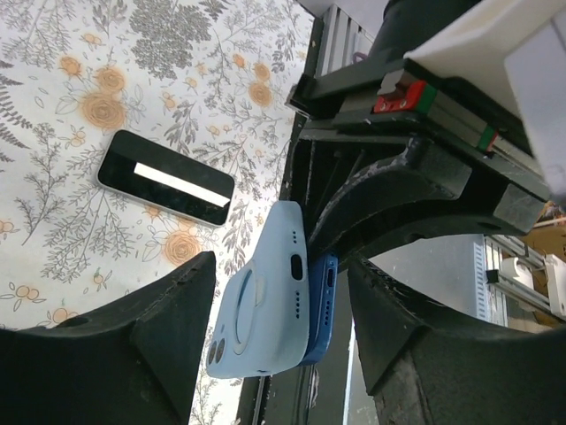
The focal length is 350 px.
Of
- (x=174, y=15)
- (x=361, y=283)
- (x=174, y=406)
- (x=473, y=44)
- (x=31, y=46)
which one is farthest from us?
(x=174, y=15)

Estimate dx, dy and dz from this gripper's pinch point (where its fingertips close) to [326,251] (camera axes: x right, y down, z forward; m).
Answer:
(0.021, -0.003, 0.009)

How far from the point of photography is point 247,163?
46.2 centimetres

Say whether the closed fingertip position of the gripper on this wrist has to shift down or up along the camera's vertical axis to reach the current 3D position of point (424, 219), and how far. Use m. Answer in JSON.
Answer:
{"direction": "up", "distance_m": 0.018}

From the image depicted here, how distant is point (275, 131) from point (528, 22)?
452 millimetres

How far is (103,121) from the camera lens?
14.50 inches

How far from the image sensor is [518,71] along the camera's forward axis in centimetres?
6.7

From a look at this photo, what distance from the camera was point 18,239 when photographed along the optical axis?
0.301m

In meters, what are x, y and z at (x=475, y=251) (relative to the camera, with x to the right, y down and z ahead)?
(0.415, 0.077, 0.744)

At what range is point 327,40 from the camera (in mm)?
633

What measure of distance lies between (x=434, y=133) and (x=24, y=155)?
0.366 metres

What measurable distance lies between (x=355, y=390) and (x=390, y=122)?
0.459 meters

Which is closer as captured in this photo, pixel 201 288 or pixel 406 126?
pixel 406 126

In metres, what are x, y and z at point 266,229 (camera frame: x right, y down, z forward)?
(-0.009, 0.007, 0.171)

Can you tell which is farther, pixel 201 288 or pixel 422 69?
pixel 201 288

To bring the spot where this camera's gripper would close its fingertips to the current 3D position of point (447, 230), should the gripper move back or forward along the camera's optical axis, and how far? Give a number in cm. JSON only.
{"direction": "back", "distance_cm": 2.2}

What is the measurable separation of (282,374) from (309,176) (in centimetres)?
32.3

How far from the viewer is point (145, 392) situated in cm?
7.6

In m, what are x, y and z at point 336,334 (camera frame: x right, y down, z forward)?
(0.072, 0.162, 0.472)

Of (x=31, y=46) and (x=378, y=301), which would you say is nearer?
(x=378, y=301)

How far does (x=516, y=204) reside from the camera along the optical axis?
103mm

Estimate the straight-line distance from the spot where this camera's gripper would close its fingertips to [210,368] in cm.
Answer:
13.6

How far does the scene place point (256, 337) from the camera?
157 millimetres

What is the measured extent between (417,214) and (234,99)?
0.402m

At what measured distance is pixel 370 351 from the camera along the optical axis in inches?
4.33

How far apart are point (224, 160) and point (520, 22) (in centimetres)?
39.8

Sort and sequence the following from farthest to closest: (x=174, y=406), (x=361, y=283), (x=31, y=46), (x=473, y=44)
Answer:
(x=31, y=46) → (x=361, y=283) → (x=174, y=406) → (x=473, y=44)
